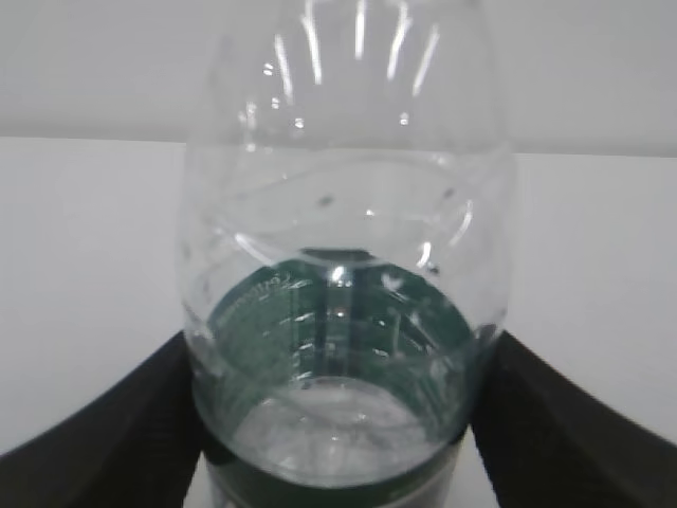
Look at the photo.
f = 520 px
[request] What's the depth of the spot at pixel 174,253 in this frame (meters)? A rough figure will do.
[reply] About 0.26 meters from the camera.
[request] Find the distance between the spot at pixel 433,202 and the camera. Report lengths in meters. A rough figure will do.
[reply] The spot at pixel 433,202 sits about 0.32 meters away.
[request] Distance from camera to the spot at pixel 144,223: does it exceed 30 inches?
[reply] No
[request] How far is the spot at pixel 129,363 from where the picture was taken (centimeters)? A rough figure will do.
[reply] It's 20 centimeters away.
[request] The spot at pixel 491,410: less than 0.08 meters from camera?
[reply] No
